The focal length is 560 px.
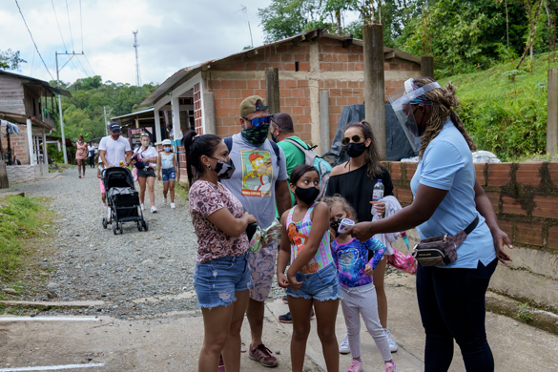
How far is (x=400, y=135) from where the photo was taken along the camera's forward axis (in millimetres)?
8713

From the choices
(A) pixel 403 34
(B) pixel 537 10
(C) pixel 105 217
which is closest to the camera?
(C) pixel 105 217

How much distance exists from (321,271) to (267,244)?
1.49 ft

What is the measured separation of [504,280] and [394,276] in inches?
56.8

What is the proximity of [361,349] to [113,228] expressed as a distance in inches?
259

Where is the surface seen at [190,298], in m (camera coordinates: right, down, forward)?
(-0.92, 1.16, 5.76)

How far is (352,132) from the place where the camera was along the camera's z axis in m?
3.96

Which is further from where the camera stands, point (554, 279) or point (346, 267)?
point (554, 279)

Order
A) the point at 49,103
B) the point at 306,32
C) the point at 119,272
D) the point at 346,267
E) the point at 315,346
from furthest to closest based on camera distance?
1. the point at 49,103
2. the point at 306,32
3. the point at 119,272
4. the point at 315,346
5. the point at 346,267

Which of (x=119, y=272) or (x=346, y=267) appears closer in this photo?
(x=346, y=267)

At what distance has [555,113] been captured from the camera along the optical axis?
5.34 m

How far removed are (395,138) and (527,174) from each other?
419cm

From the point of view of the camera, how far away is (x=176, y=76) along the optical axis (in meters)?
13.7

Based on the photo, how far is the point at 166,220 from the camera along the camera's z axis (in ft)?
35.1

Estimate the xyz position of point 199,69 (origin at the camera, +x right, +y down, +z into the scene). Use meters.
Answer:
(-1.65, -2.42, 11.92)

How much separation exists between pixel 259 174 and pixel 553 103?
320cm

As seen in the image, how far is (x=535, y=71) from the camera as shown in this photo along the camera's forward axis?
56.5 ft

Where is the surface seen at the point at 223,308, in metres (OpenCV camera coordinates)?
(-0.31, 0.68, 3.08)

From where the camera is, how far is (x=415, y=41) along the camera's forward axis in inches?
823

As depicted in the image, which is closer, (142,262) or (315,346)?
(315,346)

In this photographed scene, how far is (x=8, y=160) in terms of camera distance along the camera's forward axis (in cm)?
2934

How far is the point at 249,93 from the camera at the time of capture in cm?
1242

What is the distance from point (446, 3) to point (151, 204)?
19.0 metres
